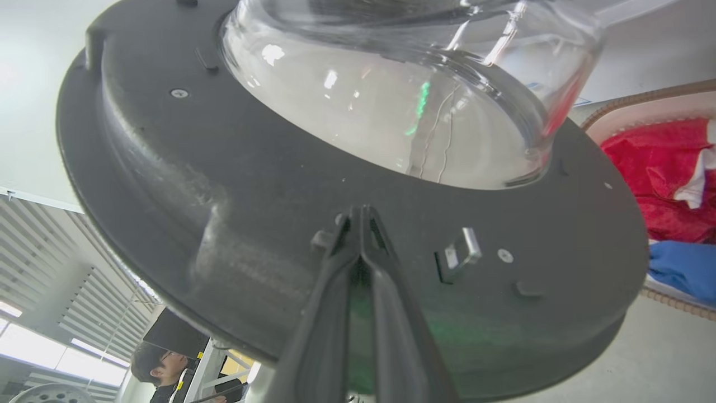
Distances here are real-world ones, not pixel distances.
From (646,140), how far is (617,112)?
2.15 inches

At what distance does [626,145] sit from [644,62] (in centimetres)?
11.9

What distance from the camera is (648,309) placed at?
1.316 ft

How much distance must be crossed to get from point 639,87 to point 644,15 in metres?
0.207

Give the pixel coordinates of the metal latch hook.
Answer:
(463, 251)

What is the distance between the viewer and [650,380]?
375mm

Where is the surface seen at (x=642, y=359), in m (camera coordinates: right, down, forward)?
(0.436, 0.243, 0.392)

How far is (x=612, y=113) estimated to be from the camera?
1.274ft

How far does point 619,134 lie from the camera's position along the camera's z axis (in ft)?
1.276

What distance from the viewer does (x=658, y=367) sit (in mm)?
371

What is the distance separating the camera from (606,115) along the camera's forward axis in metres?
0.396

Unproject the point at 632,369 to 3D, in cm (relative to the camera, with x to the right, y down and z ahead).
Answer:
(43.0, 26.4, 40.1)

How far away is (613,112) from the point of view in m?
0.387

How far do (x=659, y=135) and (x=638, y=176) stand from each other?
6.0 centimetres

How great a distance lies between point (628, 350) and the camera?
414 mm
